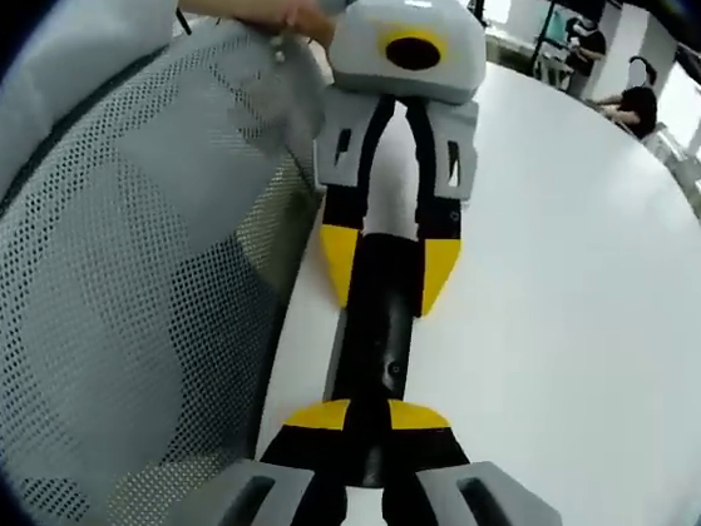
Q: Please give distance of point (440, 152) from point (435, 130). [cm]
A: around 1.2 centimetres
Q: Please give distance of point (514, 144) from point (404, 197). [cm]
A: around 19.6 centimetres
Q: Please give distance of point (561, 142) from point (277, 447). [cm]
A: around 48.5 centimetres
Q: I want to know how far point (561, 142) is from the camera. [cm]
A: around 28.5 centimetres
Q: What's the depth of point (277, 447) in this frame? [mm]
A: around 62 millimetres
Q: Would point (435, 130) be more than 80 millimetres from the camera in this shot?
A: yes
